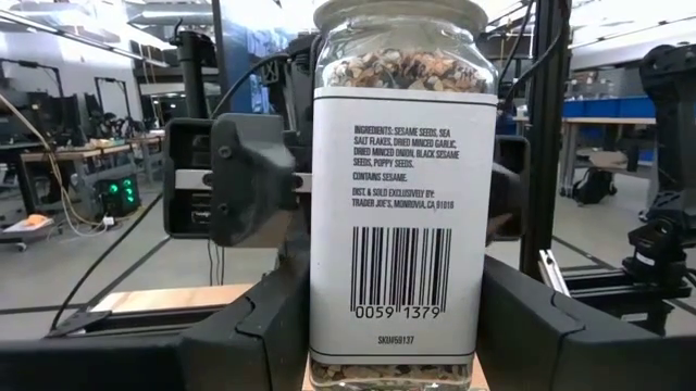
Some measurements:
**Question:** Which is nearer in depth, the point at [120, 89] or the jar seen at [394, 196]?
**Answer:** The jar seen at [394, 196] is closer.

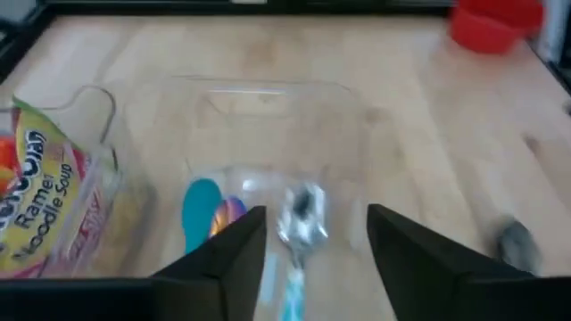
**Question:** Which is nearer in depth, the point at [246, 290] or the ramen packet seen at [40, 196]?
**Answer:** The point at [246, 290] is closer.

